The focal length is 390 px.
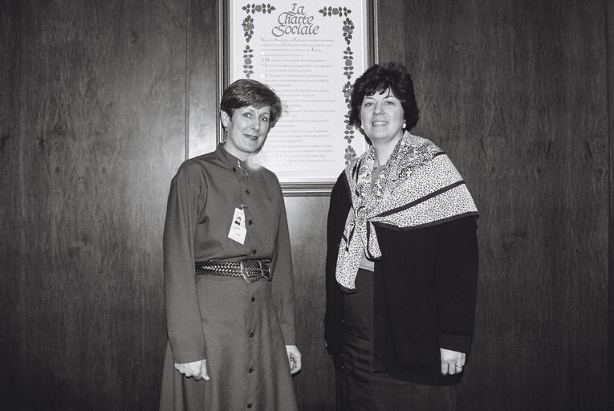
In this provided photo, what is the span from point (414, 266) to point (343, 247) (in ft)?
0.95

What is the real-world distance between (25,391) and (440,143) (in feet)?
7.96

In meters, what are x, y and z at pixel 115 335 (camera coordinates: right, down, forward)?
(-0.95, 0.65, 1.92)

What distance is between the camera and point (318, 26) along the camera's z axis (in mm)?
1997

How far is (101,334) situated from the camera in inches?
75.6

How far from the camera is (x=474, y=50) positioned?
6.65 ft

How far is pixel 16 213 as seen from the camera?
1.92 meters

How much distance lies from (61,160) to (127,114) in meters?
0.40

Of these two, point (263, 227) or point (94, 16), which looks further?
point (94, 16)

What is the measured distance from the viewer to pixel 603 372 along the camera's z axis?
6.64ft

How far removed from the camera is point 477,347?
1.99 metres

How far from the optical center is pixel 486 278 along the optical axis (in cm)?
201

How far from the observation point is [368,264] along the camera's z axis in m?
1.45

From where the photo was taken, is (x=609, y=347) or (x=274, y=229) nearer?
(x=274, y=229)

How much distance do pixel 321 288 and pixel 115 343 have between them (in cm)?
106

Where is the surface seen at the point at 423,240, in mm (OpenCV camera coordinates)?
(405, 122, 1347)

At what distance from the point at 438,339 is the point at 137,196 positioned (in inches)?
60.5

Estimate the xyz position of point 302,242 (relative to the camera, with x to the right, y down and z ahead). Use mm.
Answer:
(-21, 192, 1993)

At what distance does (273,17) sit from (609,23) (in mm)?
1766

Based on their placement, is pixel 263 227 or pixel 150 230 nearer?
pixel 263 227

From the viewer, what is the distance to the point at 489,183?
2.02m
